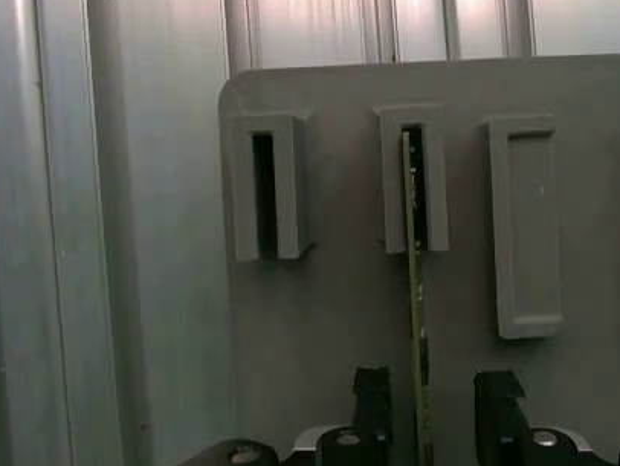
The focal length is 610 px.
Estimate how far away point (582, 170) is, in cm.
16.8
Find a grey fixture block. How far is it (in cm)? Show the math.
Pixel: (266, 144)
Endpoints: (230, 187), (305, 185)
Size in pixels = sqrt((305 - 230)^2 + (187 - 185)^2) = 75 px
Actual size ≈ 1.8 cm
Distance = focal length * actual size / size in pixels = 610 * 1.8 / 75 = 14.6 cm
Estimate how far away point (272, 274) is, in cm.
16.8
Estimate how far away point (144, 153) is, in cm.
17.5
